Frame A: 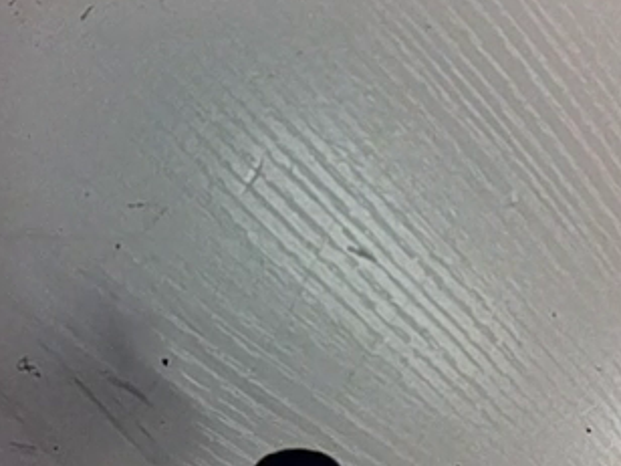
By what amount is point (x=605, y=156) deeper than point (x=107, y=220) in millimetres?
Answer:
29 mm
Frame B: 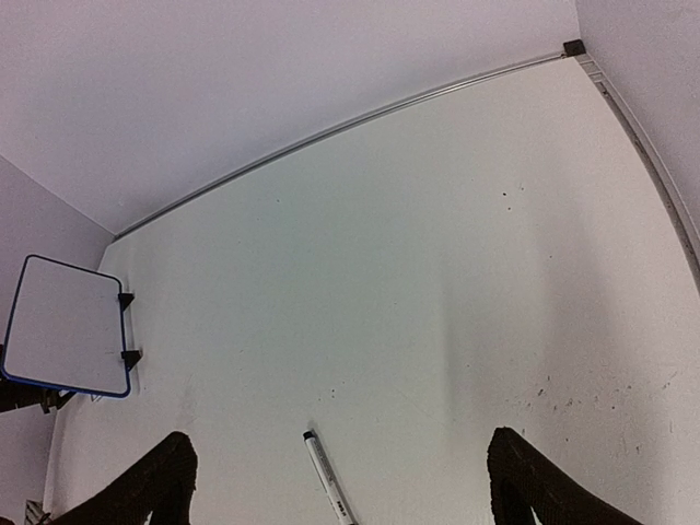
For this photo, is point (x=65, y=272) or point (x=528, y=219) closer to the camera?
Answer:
point (x=528, y=219)
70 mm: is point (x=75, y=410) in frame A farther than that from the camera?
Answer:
yes
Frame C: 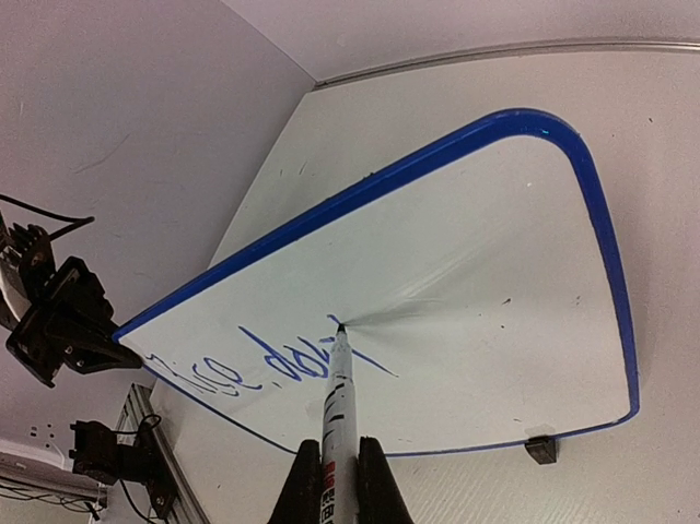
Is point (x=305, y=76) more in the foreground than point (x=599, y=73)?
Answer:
no
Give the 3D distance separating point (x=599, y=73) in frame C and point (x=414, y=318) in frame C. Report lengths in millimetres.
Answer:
358 mm
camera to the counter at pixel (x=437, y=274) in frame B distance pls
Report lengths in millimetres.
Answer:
356 mm
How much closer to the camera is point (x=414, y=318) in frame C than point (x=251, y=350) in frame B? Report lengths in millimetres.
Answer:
295 mm
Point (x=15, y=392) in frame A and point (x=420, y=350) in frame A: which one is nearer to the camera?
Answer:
point (x=15, y=392) in frame A
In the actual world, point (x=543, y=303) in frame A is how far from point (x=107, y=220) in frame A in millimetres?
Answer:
97 mm
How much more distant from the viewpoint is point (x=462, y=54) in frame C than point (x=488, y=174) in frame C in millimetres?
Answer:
375 mm
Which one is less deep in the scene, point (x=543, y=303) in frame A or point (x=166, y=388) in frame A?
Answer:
point (x=166, y=388) in frame A
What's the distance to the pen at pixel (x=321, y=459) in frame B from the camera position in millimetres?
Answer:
322 mm
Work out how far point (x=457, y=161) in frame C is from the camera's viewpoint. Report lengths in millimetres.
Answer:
88 mm
